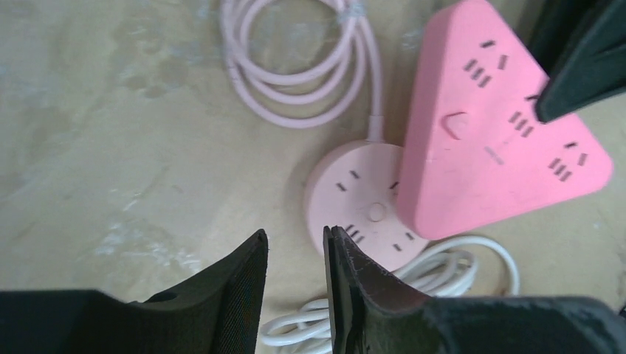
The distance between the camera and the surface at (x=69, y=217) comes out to 22.0 cm.
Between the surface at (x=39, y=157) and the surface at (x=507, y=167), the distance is 30.0 cm.
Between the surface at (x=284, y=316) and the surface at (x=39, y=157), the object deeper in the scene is the surface at (x=284, y=316).
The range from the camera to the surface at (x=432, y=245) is 27.5 cm.
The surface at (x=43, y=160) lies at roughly 21.0 cm from the camera.
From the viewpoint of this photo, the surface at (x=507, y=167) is 18.8 cm away.
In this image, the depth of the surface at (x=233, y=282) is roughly 8.5 cm.
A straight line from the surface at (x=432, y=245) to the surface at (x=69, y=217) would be 28.1 cm long.
